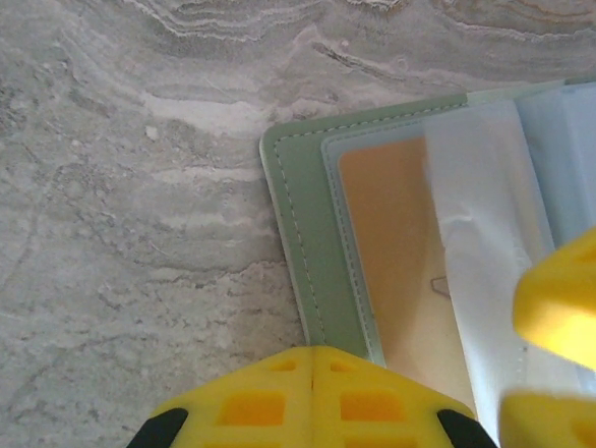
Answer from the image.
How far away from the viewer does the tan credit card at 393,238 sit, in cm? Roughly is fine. Around 10 cm
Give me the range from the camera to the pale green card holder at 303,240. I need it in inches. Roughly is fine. Around 4 in
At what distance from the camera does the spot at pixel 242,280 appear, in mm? Around 91 mm
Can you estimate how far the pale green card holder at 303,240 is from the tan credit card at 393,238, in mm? Around 25 mm
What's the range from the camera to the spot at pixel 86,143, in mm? Around 82 mm
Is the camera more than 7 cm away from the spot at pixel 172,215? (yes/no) Yes
